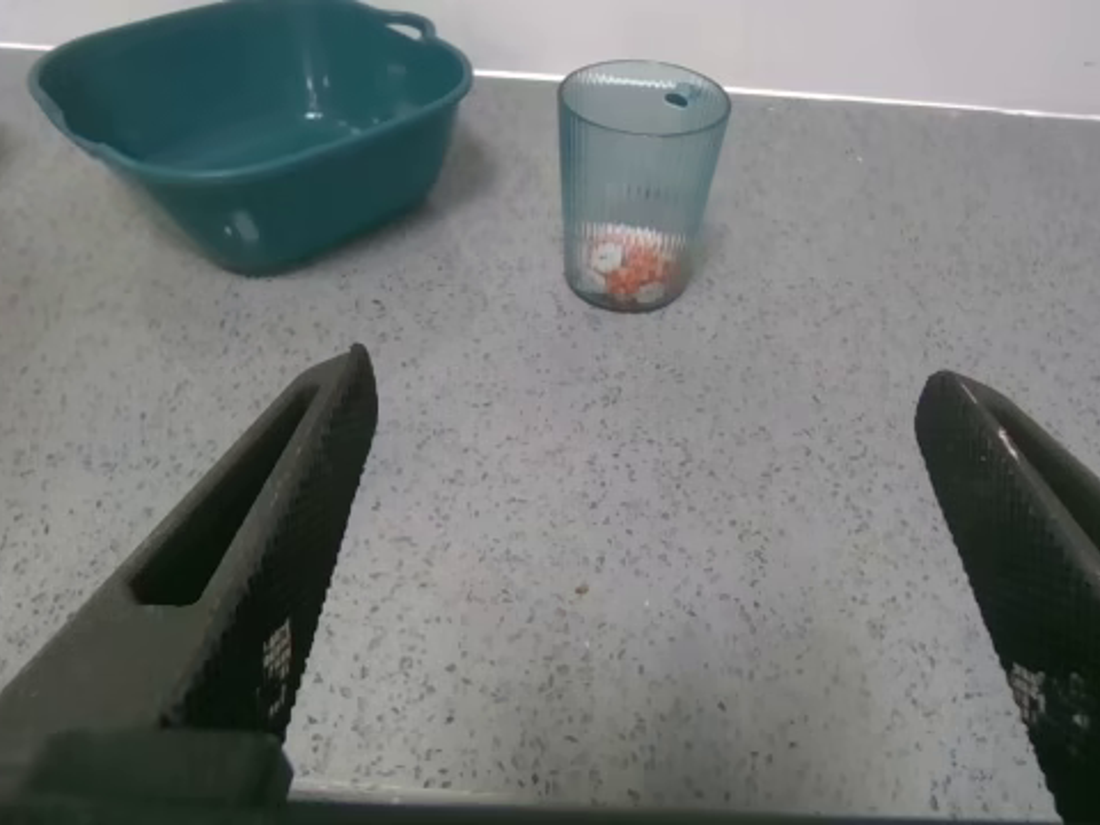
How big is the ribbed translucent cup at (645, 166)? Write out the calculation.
Physical span ≈ 13.0 cm
Endpoints: (645, 63), (645, 310)
Apparent span = 310 - 63 = 247 px
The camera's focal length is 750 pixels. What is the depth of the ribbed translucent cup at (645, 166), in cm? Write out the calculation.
Depth = focal length × physical span / apparent span = 750 × 13.0 / 247 = 39.5 cm
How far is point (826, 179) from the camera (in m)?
0.530
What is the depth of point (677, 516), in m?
0.324
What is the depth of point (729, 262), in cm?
45.5
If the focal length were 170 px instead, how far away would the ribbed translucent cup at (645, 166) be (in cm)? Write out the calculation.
Depth = focal length × physical span / apparent span = 170 × 13.0 / 247 = 8.9 cm
